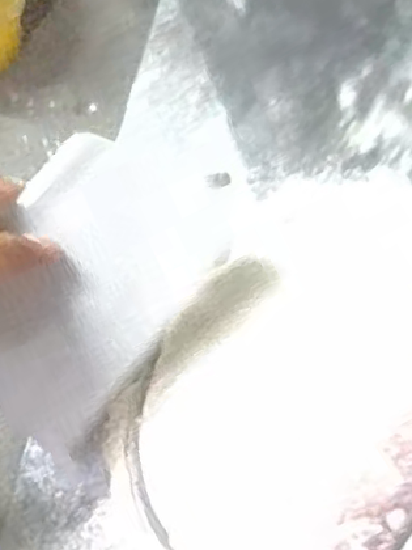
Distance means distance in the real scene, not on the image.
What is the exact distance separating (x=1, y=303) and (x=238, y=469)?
7.61 inches

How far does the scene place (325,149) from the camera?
1.913ft

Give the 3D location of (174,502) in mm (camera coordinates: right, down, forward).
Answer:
(-23, 146, 519)

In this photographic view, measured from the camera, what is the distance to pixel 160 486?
0.521m

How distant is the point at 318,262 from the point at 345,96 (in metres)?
0.139

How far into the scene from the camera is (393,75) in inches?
23.84

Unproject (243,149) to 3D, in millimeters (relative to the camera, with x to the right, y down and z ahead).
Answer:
(28, -96, 577)

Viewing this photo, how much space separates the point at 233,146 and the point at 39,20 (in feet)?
3.476

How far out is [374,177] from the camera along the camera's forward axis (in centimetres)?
57.9

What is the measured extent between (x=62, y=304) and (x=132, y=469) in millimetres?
123

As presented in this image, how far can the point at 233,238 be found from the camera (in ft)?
1.819

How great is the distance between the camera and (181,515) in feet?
1.696

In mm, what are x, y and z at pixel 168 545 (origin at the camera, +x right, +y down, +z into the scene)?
(-27, 171, 512)

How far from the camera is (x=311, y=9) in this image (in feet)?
2.009

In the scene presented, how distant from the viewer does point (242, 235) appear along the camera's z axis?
0.557 meters

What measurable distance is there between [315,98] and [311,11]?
8.0 cm

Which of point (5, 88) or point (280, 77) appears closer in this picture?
point (280, 77)

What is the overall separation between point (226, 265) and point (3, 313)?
0.545 ft

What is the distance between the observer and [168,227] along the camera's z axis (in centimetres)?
54.7
